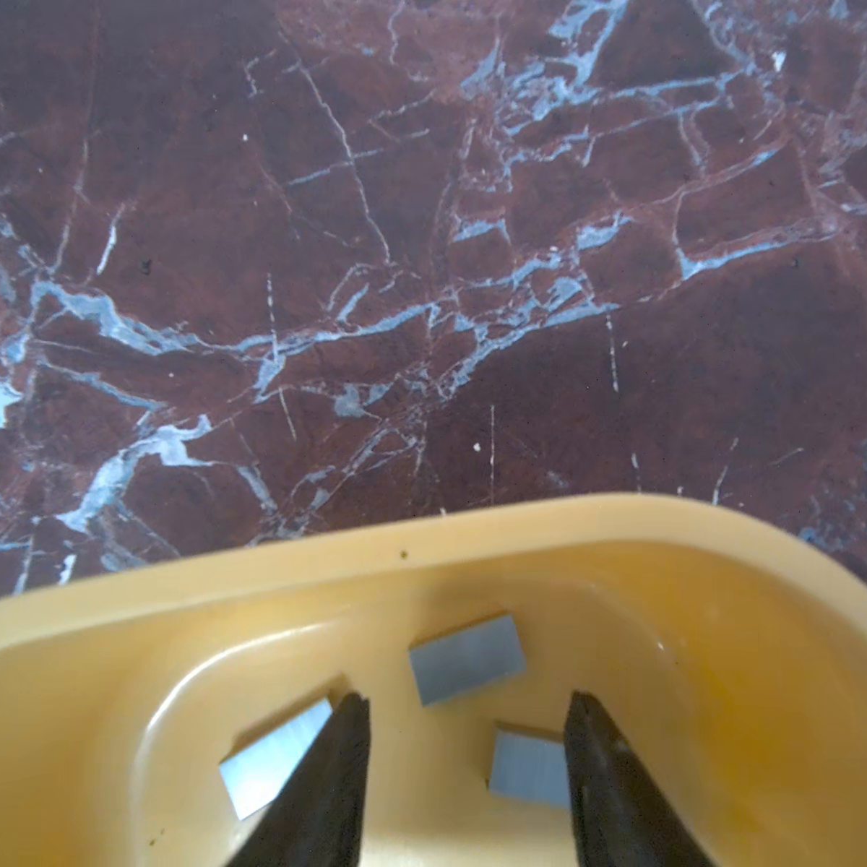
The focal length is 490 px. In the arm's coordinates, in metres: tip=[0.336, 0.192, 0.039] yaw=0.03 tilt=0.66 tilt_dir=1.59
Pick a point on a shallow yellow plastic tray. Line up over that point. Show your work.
Shallow yellow plastic tray: at (35, 735)
Where the gripper would land: (456, 681)
Error right in the picture: about -0.074 m
Error up in the picture: about 0.000 m
Picture right, in the arm's axes = (cos(yaw), sin(yaw)) = (cos(0.03), sin(0.03)) = (1.000, 0.030)
Picture up, in the arm's axes = (-sin(yaw), cos(yaw)) = (-0.030, 1.000)
Move = error right * picture right + error up * picture up = -0.074 * (1.000, 0.030) + 0.000 * (-0.030, 1.000) = (-0.074, -0.002) m
Target = tip + move = (0.336, 0.192) + (-0.074, -0.002) = (0.262, 0.190) m
Length of the move = sqrt((-0.074)^2 + (-0.002)^2) = 0.074 m
Lined up to begin with (within 0.02 m)? 0.074 >= 0.02, so no
